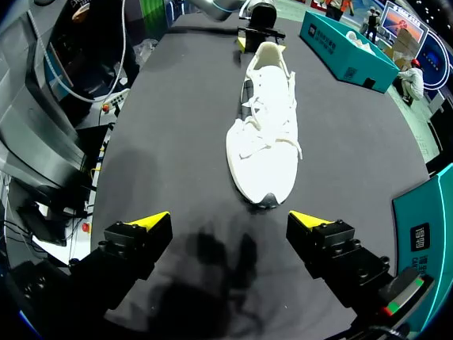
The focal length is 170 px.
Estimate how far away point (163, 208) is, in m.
0.23
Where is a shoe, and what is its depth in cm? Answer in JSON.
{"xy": [263, 150], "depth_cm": 21.5}
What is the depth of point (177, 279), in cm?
17.9
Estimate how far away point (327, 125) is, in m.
0.32
